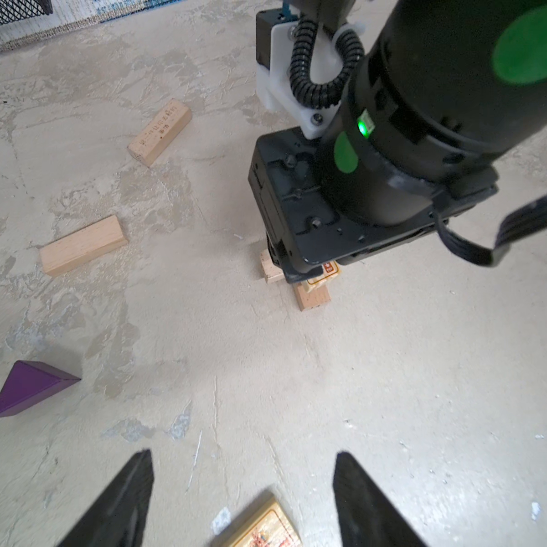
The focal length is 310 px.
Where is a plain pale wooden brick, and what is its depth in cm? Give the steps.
Position in the image: (101, 238)
Endpoints: (42, 264), (120, 228)
Size in the image = √((120 − 42)² + (264 − 228)²) = 86 px
Physical size ≈ 7.5 cm
Distance from the camera = focal length × physical size / size in the image = 310 × 7.5 / 86 = 27.0 cm
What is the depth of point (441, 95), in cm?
8.3
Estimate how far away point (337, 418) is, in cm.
24.4
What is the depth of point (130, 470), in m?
0.080
